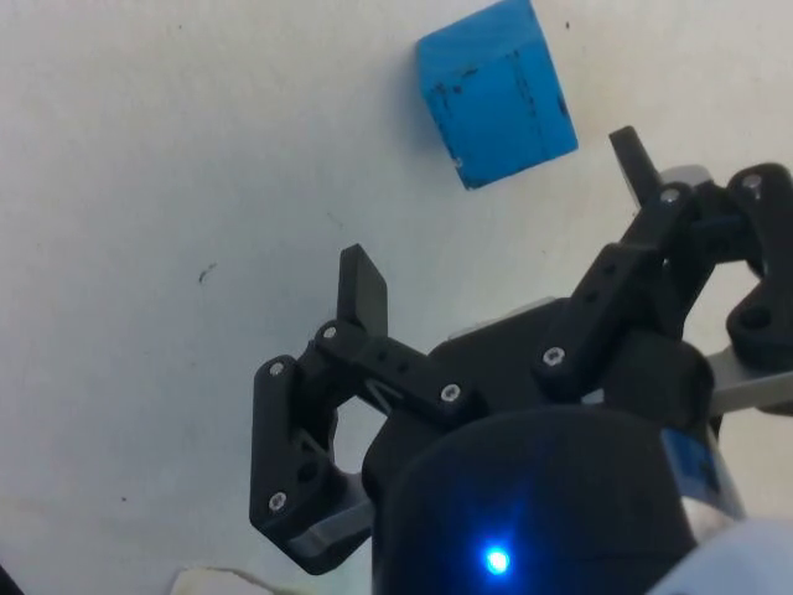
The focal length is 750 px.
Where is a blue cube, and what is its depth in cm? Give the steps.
Position in the image: (498, 91)
Endpoints: (431, 116), (554, 69)
Apparent size = sqrt((554 - 431)**2 + (116 - 69)**2) = 132 px
Real size ~ 4.9 cm
Depth = focal length * real size / apparent size = 750 * 4.9 / 132 = 27.8 cm
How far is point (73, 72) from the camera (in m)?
0.34
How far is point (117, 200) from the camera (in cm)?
37.6
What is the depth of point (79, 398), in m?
0.46
